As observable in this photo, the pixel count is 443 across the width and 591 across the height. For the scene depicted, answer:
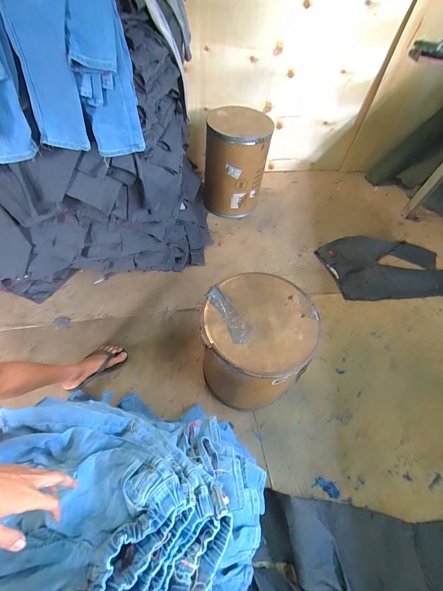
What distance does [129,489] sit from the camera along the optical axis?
0.485m

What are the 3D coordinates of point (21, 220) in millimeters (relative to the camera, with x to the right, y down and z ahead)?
(-677, -254, 921)

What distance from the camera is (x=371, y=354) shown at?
1188mm

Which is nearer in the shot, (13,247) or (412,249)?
(13,247)

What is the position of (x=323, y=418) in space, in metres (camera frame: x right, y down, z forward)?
(0.386, 0.465, 1.029)

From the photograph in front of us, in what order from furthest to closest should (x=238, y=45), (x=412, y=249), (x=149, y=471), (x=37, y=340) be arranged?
(x=412, y=249) → (x=238, y=45) → (x=37, y=340) → (x=149, y=471)

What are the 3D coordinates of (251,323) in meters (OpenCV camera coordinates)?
(0.090, 0.084, 0.810)

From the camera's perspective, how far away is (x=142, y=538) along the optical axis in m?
0.439

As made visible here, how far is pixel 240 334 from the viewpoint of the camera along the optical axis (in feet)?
2.584

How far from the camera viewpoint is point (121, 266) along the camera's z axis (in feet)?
4.179

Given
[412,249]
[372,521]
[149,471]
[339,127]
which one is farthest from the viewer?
[339,127]

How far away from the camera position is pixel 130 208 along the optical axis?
0.962 metres

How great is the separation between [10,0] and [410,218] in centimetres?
202.7

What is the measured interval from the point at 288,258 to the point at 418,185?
1.091m

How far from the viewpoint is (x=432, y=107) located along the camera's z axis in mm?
1761

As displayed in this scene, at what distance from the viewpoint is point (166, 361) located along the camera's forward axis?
1.126 meters

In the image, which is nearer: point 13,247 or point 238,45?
point 13,247

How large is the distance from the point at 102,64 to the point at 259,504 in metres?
1.008

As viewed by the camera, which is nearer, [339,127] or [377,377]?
[377,377]

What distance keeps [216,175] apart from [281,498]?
1419 mm

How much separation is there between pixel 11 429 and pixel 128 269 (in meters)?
0.812

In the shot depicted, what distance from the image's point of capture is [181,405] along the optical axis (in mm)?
1050

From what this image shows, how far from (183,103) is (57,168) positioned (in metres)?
0.522
